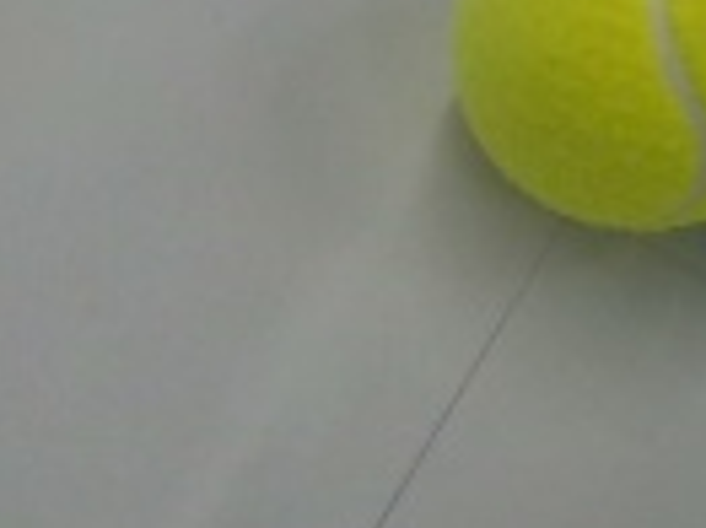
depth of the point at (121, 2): 24.1 cm.
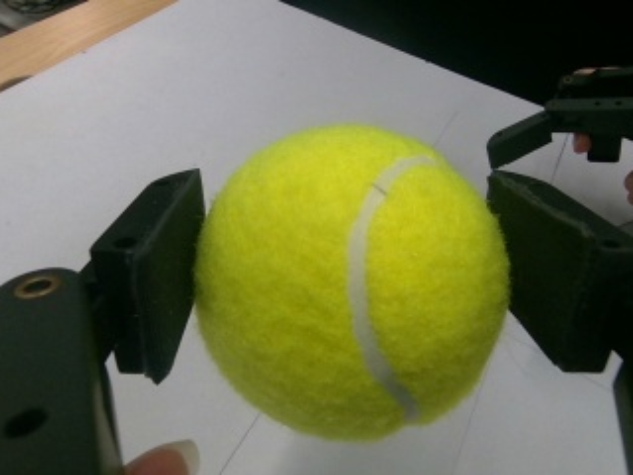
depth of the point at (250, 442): 19.9 cm.
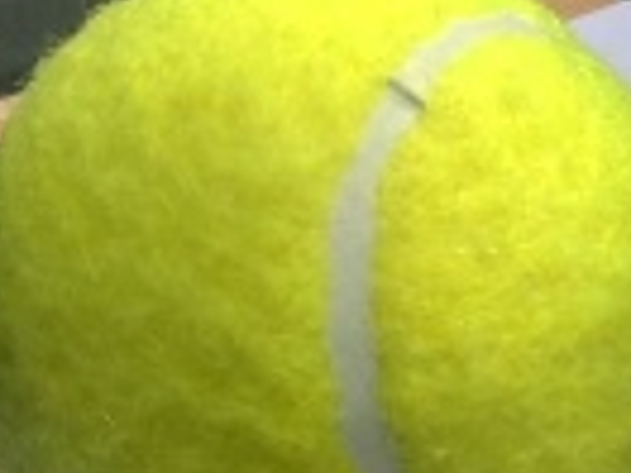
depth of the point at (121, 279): 6.4 cm.
